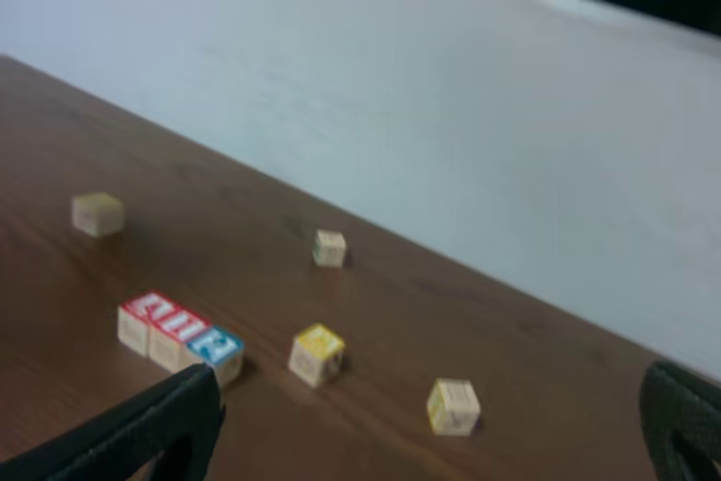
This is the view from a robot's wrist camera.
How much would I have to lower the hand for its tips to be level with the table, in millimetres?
Approximately 200 millimetres.
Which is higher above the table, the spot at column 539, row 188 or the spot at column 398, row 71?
The spot at column 398, row 71.
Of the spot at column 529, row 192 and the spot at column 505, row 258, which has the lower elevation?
The spot at column 505, row 258.
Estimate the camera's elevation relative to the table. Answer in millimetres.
Approximately 267 millimetres.
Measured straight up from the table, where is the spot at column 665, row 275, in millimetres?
Approximately 102 millimetres.
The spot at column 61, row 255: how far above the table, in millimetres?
Approximately 0 millimetres.
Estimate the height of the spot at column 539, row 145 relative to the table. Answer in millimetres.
Approximately 195 millimetres.
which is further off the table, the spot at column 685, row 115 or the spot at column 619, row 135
The spot at column 685, row 115.
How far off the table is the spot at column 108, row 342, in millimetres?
Approximately 0 millimetres.
